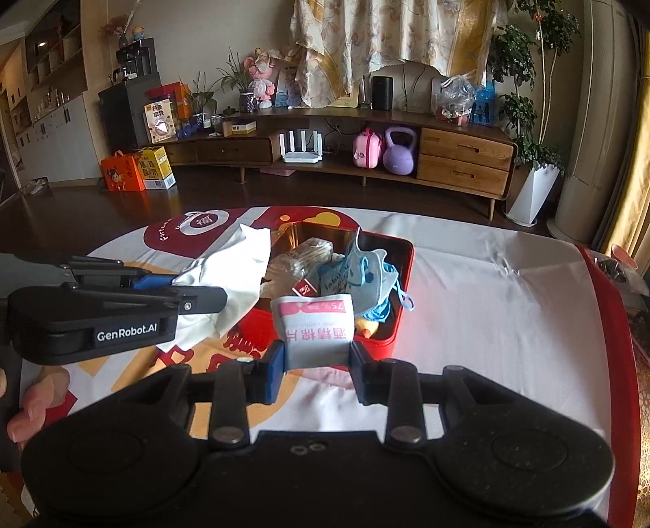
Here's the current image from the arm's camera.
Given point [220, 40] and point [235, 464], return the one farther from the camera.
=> point [220, 40]
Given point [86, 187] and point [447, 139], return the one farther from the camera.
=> point [86, 187]
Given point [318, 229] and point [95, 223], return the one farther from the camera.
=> point [95, 223]
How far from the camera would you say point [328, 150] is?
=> around 1.83 metres
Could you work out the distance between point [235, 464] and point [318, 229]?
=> around 0.40 metres
